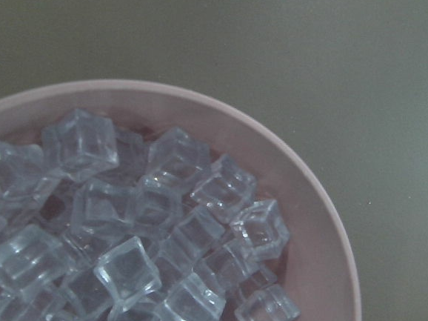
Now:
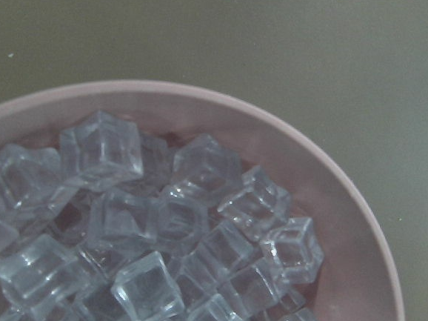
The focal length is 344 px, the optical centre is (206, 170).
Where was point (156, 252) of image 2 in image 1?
[135, 237]
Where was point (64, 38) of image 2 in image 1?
[44, 43]
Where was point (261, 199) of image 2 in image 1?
[229, 184]
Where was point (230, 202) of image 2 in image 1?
[200, 188]
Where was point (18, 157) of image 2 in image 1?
[4, 153]
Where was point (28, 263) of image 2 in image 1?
[17, 251]
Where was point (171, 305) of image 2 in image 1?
[150, 285]
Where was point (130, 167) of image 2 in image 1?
[107, 158]
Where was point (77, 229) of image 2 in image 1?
[61, 219]
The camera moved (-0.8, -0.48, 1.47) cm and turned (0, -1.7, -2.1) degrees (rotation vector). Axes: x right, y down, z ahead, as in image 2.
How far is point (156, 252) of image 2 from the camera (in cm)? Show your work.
Match in image 1: (135, 237)
Lens distortion: small
Without the rotation = (135, 237) rotated by (0, 1.7, 2.1) degrees = (143, 234)
Shift in y = 234 - 252 = -18 px
Pixels from centre = 234 - 170 = 64 px
Depth = (focal length × move down - pixels from centre × move ahead) / shift = (344 × (-0.48) - 64 × 1.47) / (-18) = (-165.12 - 94.08) / (-18) = -259.2 / (-18) = 14.4 cm
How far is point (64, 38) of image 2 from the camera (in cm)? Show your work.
Match in image 1: (44, 43)
Lens distortion: small
Without the rotation = (44, 43) rotated by (0, 1.7, 2.1) degrees = (61, 39)
Shift in x = 61 - 64 = -3 px, too small to triangulate
Depth by eye ≈ 18.8 cm
